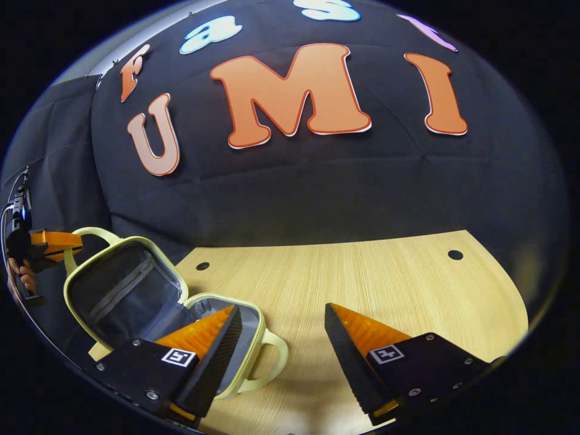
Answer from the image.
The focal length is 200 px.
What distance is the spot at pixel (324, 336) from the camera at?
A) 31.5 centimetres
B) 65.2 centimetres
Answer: A)
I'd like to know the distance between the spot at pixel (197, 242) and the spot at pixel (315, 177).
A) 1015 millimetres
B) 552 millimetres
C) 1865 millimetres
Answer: B)
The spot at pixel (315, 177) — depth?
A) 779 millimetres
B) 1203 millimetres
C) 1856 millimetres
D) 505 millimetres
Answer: D)
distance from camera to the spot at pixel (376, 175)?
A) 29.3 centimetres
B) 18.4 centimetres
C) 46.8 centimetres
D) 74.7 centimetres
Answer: C)
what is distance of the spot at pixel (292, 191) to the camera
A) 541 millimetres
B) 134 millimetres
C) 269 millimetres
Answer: A)
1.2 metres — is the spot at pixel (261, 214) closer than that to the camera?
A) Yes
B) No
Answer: A)
